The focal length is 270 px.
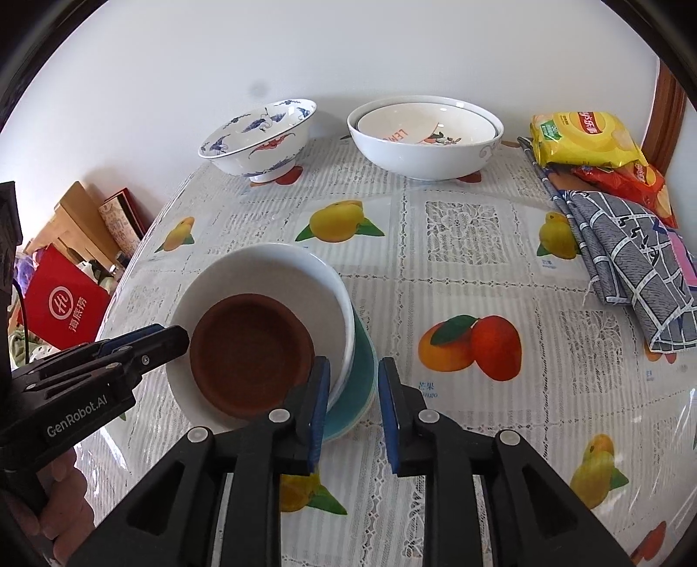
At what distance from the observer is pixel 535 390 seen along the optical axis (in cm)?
16.1

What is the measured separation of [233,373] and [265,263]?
72mm

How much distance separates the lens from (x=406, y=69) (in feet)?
0.977

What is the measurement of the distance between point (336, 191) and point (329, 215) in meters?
0.053

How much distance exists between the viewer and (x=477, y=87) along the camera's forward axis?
11.74 inches

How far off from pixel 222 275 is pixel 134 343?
0.246ft

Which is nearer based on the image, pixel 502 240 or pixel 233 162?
pixel 502 240

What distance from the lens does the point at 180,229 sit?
1.089 feet

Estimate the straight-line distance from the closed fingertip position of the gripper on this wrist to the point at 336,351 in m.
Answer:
0.016

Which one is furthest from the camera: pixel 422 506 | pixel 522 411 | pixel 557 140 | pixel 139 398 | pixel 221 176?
pixel 221 176

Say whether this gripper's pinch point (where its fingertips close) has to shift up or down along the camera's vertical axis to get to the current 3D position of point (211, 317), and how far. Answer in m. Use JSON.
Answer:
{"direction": "up", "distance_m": 0.025}

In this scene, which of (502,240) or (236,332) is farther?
(502,240)

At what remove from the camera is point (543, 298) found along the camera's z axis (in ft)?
0.647

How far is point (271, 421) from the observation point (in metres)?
0.071

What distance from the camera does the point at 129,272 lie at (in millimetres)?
311

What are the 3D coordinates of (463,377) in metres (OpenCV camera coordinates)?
(0.079, 0.058, 0.178)

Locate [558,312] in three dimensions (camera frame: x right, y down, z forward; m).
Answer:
(0.181, 0.013, 0.188)

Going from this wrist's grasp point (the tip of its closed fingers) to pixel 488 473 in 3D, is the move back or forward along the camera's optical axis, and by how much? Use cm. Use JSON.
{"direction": "back", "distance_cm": 7.3}

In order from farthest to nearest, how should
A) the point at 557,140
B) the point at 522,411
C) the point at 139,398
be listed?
1. the point at 557,140
2. the point at 139,398
3. the point at 522,411

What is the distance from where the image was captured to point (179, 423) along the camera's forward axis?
0.611 ft

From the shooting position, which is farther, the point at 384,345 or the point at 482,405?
the point at 384,345

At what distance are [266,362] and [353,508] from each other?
117 mm

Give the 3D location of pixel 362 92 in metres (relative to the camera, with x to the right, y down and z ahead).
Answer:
(0.013, -0.332, 0.342)

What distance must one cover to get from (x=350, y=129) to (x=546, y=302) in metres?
0.274

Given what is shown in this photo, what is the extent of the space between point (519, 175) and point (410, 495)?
384 mm

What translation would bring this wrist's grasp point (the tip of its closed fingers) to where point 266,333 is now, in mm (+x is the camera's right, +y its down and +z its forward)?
(-52, -16, 19)

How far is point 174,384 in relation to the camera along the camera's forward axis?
126 millimetres
